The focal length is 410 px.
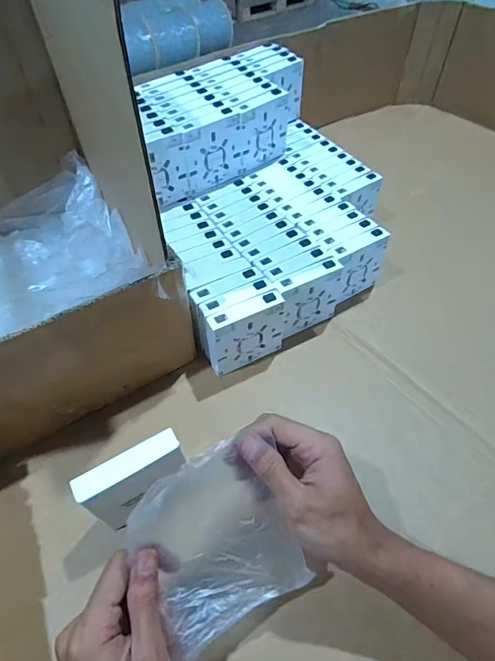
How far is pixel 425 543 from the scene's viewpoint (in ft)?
1.189

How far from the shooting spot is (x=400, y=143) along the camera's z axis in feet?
2.696

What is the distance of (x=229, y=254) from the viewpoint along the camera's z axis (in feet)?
1.585

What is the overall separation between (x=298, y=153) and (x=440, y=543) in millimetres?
533

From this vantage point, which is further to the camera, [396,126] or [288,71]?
[396,126]

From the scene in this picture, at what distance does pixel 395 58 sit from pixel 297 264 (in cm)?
66.5

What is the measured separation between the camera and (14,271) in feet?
1.605

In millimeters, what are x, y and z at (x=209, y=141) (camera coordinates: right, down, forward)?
(-48, -238, 516)

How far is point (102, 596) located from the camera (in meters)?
0.262

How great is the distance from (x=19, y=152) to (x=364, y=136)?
62.5cm

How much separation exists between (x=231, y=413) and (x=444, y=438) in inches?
8.82

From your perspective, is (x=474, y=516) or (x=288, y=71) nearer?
(x=474, y=516)

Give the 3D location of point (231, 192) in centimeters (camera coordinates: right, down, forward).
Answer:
(-2.2, -19.0, 56.1)

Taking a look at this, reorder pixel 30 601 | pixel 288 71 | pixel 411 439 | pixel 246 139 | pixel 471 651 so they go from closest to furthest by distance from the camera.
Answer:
pixel 471 651 < pixel 30 601 < pixel 411 439 < pixel 246 139 < pixel 288 71

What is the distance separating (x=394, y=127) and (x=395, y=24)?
19.4 cm

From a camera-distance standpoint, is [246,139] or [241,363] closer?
[241,363]

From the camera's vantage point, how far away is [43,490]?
0.392 m

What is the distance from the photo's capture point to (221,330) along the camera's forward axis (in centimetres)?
42.0

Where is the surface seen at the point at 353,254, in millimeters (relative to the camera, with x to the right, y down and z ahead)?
(127, -91, 489)

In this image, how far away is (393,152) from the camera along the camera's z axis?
81.6 cm

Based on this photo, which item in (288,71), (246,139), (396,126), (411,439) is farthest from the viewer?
(396,126)

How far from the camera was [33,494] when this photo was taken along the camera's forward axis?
390mm

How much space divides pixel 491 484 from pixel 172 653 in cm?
31.5
